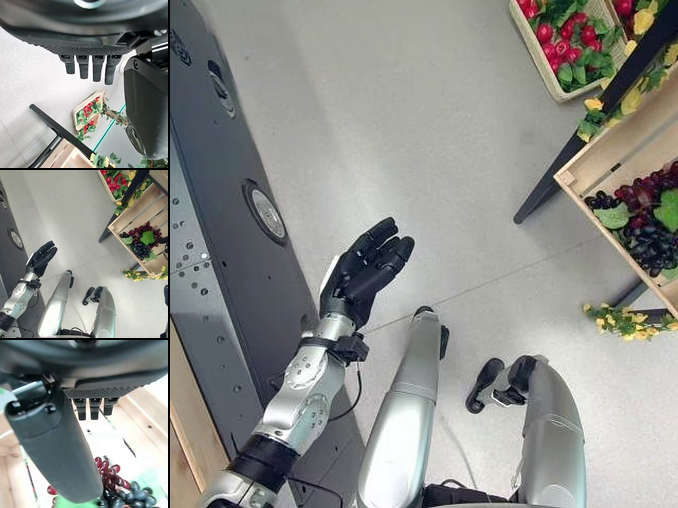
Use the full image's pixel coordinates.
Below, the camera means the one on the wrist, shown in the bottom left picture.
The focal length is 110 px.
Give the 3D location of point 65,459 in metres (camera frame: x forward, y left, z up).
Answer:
(0.066, 0.013, -0.023)

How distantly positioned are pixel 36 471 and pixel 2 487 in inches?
3.46

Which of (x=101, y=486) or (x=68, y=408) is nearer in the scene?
(x=68, y=408)

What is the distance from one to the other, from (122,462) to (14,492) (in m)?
0.29

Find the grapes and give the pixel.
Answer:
(115, 480)

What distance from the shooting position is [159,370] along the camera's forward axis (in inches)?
2.15

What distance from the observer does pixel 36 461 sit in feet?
0.22

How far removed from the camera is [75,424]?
0.07m

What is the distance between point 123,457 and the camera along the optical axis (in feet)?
0.90

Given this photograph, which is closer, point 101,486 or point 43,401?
point 43,401

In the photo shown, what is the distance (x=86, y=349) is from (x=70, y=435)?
0.144 ft

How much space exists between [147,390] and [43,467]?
0.18 meters

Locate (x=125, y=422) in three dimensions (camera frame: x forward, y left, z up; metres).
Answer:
(0.296, -0.113, 0.005)

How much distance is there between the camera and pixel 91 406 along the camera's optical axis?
154 millimetres

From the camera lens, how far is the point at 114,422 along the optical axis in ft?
1.01

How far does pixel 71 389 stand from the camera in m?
0.07

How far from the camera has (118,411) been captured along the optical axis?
306 mm

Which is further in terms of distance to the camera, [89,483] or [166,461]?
[166,461]
